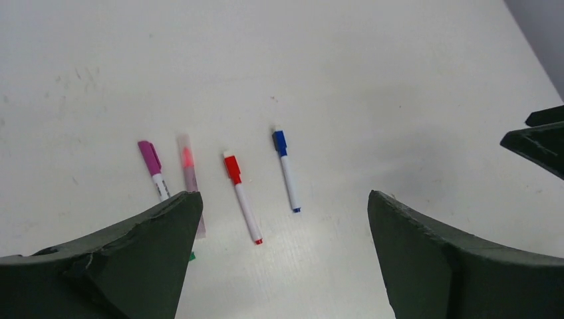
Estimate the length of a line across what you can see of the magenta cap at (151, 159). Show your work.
Actual size ≈ 3.9 cm
Opposite edges: (143, 141), (157, 173)
Size in pixels = √((157 - 143)² + (173 - 141)²) = 35 px
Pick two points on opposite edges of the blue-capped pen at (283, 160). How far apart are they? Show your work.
Actual size ≈ 11.2 cm
Opposite edges: (275, 126), (297, 212)
Size in pixels = √((297 - 275)² + (212 - 126)²) = 89 px
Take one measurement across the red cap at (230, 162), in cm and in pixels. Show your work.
Actual size ≈ 4.2 cm
Opposite edges: (227, 151), (238, 183)
Size in pixels = √((238 - 227)² + (183 - 151)²) = 34 px
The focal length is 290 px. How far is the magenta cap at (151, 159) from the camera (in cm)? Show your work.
Depth = focal length × actual size / size in pixels = 290 × 3.9 / 35 = 32.3 cm
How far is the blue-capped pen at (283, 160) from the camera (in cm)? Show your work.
Depth = focal length × actual size / size in pixels = 290 × 11.2 / 89 = 36.5 cm
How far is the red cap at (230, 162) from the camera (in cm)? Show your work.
Depth = focal length × actual size / size in pixels = 290 × 4.2 / 34 = 35.8 cm
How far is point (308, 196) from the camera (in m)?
0.36
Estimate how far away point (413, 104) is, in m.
0.46
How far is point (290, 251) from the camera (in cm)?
33.5
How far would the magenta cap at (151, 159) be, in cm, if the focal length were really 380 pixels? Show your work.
Depth = focal length × actual size / size in pixels = 380 × 3.9 / 35 = 42.3 cm
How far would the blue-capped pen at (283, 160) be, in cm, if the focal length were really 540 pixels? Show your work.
Depth = focal length × actual size / size in pixels = 540 × 11.2 / 89 = 68.0 cm
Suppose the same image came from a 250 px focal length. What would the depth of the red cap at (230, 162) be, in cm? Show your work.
Depth = focal length × actual size / size in pixels = 250 × 4.2 / 34 = 30.9 cm
